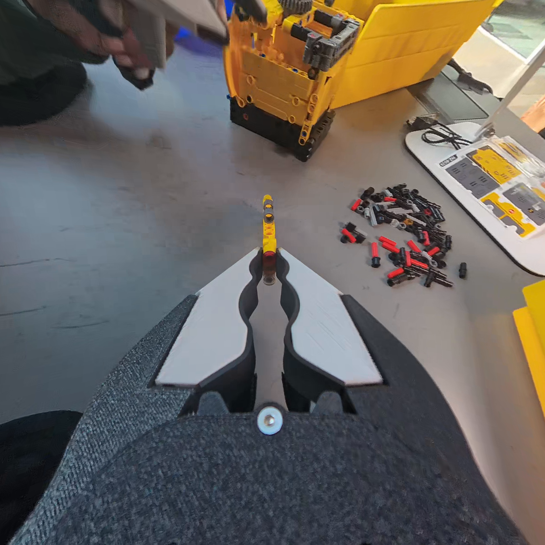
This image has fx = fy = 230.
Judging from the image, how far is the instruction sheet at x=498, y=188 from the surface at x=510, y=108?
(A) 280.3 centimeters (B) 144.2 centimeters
A
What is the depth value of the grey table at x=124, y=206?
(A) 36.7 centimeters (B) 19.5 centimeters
B
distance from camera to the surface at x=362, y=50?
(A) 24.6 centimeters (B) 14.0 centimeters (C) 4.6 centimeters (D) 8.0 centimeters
A
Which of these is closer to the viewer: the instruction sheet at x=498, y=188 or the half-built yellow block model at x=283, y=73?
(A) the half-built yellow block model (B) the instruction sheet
A
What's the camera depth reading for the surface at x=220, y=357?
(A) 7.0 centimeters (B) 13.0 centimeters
A
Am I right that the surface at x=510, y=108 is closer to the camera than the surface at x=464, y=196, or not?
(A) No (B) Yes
A
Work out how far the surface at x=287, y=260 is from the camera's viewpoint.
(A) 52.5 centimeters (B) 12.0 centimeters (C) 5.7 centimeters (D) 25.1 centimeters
B
